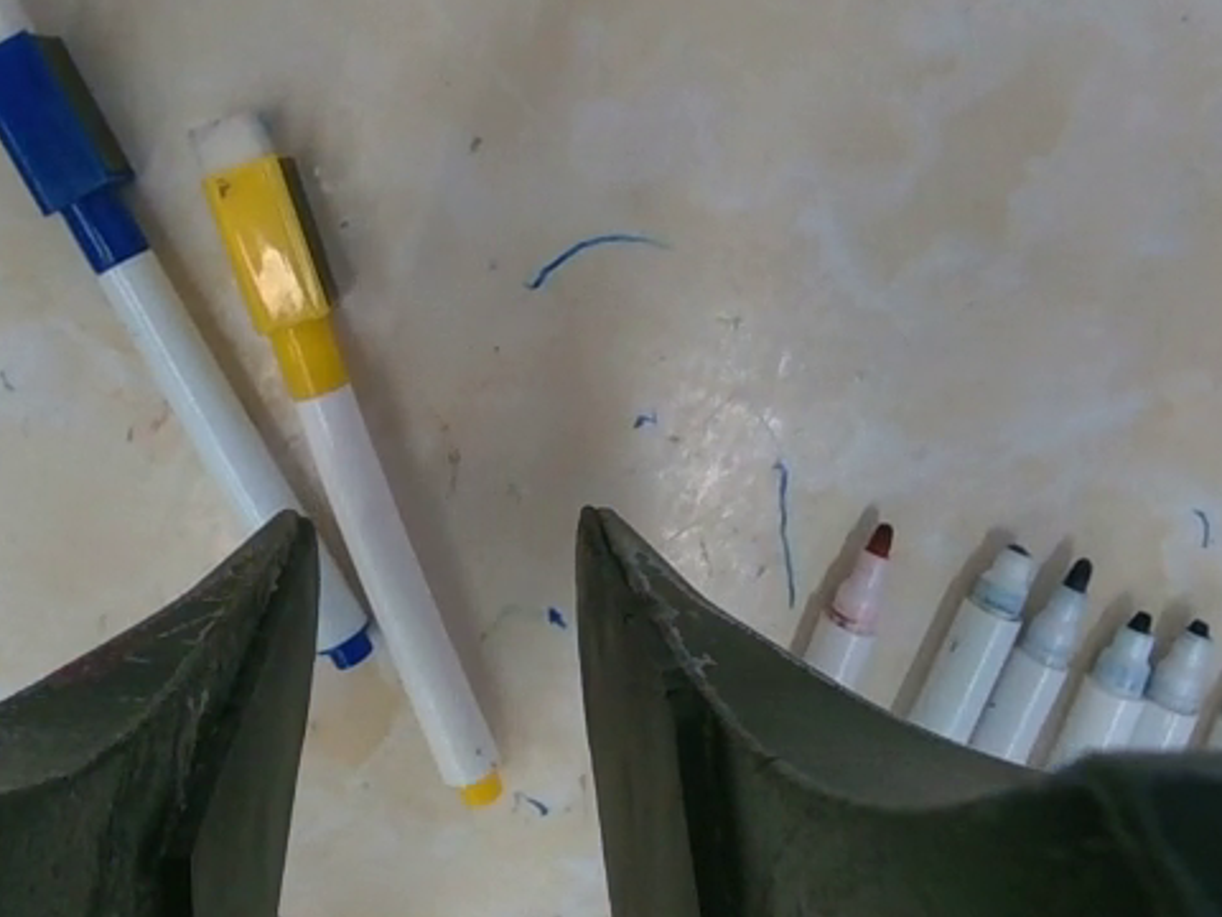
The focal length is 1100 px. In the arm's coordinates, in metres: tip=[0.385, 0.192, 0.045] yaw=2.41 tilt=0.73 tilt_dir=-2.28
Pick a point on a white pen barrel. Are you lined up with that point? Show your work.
White pen barrel: at (337, 434)
Going straight down, the gripper lands at: (453, 491)
Offset right in the picture ≈ -0.018 m
Offset up in the picture ≈ 0.011 m
Picture right, in the arm's axes = (cos(yaw), sin(yaw)) = (cos(2.41), sin(2.41)) = (-0.744, 0.668)
Picture up, in the arm's axes = (-sin(yaw), cos(yaw)) = (-0.668, -0.744)
Move = offset right * picture right + offset up * picture up = -0.018 * (-0.744, 0.668) + 0.011 * (-0.668, -0.744) = (0.006, -0.020) m
Goal = tip + move = (0.385, 0.192) + (0.006, -0.020) = (0.391, 0.172) m
Distance to move = sqrt(0.006^2 + (-0.020)^2) = 0.021 m
Lined up (within 0.02 m)? 0.021 >= 0.02, so no
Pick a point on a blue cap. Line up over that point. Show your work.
Blue cap: at (21, 72)
Going straight down, the gripper lands at: (453, 491)
Offset right in the picture ≈ -0.060 m
Offset up in the picture ≈ 0.062 m
Picture right, in the arm's axes = (cos(yaw), sin(yaw)) = (cos(2.41), sin(2.41)) = (-0.744, 0.668)
Picture up, in the arm's axes = (-sin(yaw), cos(yaw)) = (-0.668, -0.744)
Move = offset right * picture right + offset up * picture up = -0.060 * (-0.744, 0.668) + 0.062 * (-0.668, -0.744) = (0.003, -0.086) m
Goal = tip + move = (0.385, 0.192) + (0.003, -0.086) = (0.388, 0.106) m
Distance to move = sqrt(0.003^2 + (-0.086)^2) = 0.086 m
Lined up before the move (within 0.02 m)? 0.086 >= 0.02, so no
